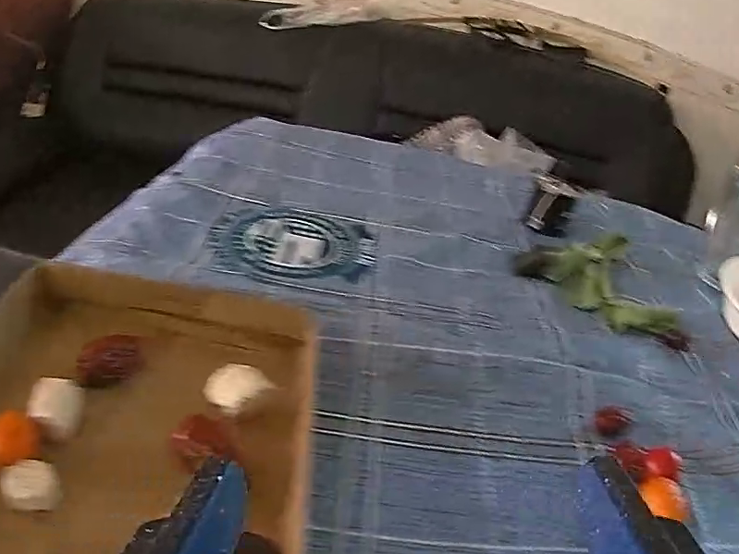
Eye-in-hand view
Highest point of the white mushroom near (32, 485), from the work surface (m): 0.029
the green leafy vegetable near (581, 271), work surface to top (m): 0.017
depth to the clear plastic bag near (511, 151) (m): 1.111
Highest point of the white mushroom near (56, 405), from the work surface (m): 0.037
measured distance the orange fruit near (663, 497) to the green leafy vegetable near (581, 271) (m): 0.307
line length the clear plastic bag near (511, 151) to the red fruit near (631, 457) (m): 0.867
